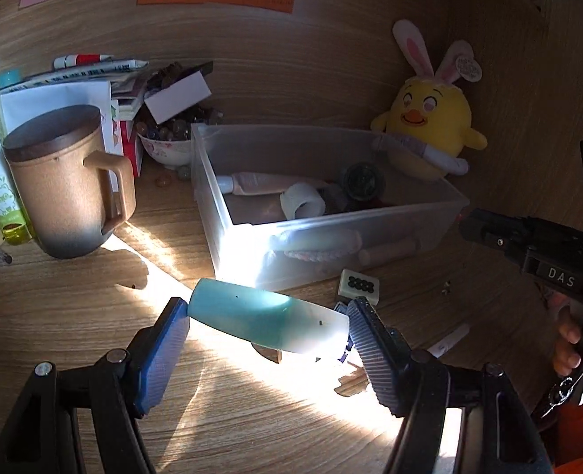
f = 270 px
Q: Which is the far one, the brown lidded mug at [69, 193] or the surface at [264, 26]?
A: surface at [264, 26]
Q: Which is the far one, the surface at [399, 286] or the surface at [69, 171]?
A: surface at [399, 286]
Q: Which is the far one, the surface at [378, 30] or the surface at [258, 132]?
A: surface at [378, 30]
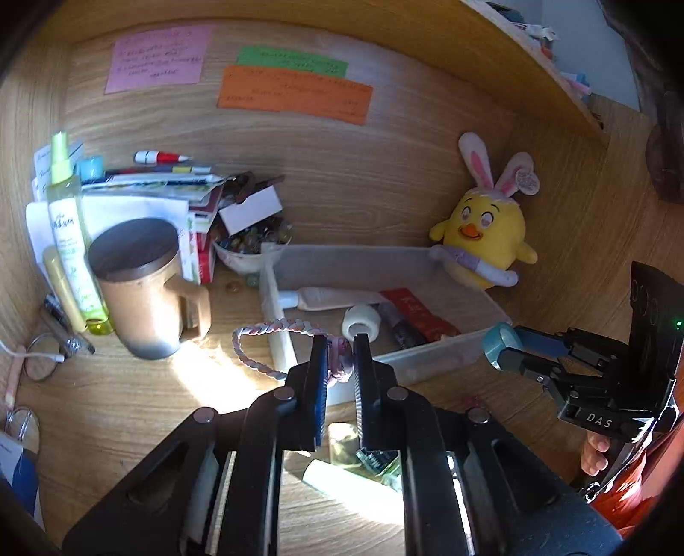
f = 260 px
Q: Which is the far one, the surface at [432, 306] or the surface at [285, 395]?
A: surface at [432, 306]
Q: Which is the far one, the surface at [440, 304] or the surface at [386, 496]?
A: surface at [440, 304]
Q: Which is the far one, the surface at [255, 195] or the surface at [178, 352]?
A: surface at [255, 195]
